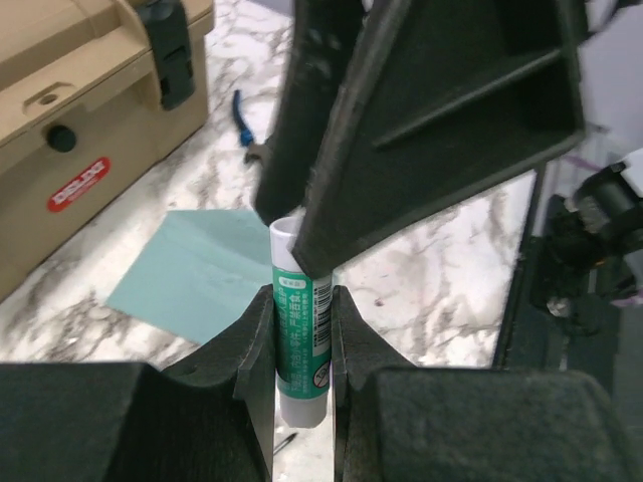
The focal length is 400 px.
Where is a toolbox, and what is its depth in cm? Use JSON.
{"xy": [103, 90], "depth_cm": 33.9}
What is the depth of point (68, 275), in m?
0.419
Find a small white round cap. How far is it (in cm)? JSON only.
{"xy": [299, 412], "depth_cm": 4.6}
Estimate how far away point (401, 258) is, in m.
0.492
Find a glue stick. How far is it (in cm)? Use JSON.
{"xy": [302, 298], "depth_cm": 11.8}
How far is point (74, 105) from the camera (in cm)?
32.0
